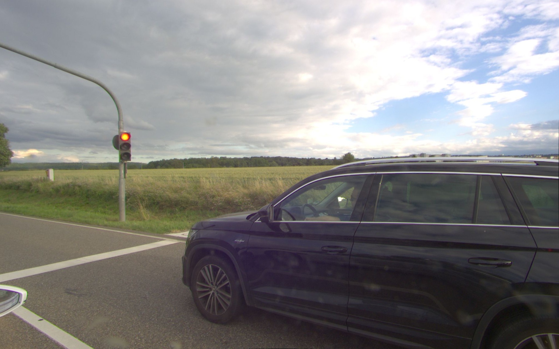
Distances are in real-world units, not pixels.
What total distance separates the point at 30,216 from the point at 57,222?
10.7 ft

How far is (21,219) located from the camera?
1191cm

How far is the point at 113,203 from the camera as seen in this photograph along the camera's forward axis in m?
17.2

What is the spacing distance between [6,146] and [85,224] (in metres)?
38.2

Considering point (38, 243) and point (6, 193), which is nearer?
point (38, 243)

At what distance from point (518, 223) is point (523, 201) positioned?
0.15 m

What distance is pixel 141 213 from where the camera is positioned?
14.7 meters

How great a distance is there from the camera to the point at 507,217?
75.6 inches

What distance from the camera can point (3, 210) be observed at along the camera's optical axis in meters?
15.6

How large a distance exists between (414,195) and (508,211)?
59 centimetres

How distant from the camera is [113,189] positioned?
702 inches

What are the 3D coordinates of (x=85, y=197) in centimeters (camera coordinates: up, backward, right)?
(-120, -1973, -1343)

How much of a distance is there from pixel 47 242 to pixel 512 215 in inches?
360

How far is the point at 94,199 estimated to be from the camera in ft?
62.5

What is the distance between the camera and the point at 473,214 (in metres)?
2.09

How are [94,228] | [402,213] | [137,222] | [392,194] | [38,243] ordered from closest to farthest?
[402,213], [392,194], [38,243], [94,228], [137,222]

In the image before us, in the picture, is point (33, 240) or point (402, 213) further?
point (33, 240)

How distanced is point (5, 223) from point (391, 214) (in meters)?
14.0

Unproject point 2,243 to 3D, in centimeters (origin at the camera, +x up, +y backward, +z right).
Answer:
(-152, -708, -688)

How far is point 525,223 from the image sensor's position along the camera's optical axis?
1.77 metres

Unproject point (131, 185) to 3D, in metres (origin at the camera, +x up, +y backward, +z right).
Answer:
(-0.35, -17.39, -9.03)

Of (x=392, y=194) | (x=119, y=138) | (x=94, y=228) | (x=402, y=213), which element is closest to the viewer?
(x=402, y=213)

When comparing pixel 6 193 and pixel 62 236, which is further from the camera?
pixel 6 193
